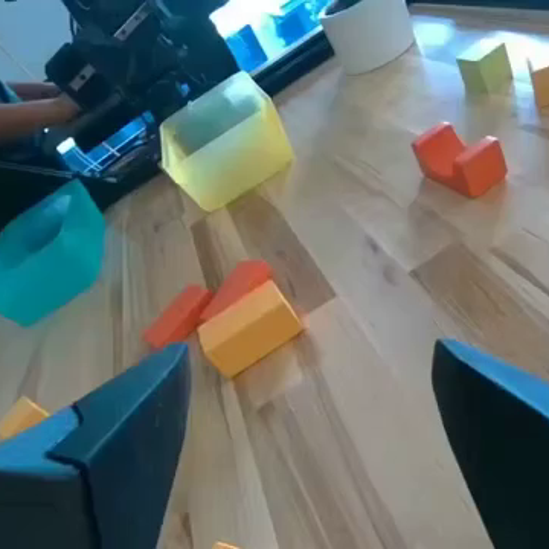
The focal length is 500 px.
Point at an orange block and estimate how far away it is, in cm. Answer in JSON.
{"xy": [258, 325], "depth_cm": 31.3}
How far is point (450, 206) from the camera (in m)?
0.339
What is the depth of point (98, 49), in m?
0.485
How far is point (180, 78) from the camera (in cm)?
67.1
